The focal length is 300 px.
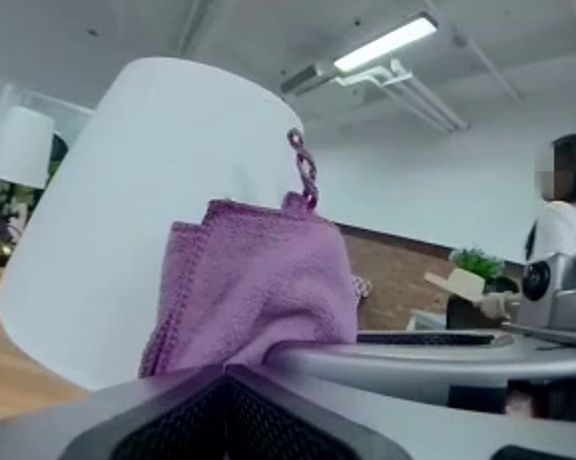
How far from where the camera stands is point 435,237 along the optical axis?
11.553 ft

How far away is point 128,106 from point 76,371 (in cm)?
14.2

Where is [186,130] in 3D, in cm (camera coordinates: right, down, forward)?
(-5.2, -5.2, 14.5)

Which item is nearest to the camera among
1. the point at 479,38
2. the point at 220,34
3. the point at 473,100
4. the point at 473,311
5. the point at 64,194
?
the point at 64,194

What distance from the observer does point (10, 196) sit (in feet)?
1.874

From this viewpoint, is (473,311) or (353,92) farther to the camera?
(353,92)

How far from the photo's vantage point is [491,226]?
2987 mm

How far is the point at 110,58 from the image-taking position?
4.709 m

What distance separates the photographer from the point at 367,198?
4494 millimetres

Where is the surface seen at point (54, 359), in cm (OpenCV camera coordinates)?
(-10.7, 6.4, 11.0)

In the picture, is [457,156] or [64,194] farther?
[457,156]

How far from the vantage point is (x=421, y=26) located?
210.2 centimetres

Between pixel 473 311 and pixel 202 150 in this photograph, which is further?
pixel 473 311

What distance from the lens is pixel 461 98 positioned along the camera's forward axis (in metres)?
3.402

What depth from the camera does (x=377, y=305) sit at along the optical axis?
157.31 inches

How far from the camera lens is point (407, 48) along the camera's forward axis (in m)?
2.975

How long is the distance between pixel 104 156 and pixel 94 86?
21.602ft

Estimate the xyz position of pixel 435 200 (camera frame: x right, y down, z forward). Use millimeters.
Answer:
(1798, -346, 3602)

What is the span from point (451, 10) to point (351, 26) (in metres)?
1.147

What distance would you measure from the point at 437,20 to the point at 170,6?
350.4 cm

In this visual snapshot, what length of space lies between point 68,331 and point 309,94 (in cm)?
416.7

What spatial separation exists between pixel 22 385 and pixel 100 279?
36.3 cm

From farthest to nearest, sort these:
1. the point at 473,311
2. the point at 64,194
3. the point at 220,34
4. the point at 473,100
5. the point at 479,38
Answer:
1. the point at 220,34
2. the point at 473,100
3. the point at 479,38
4. the point at 473,311
5. the point at 64,194
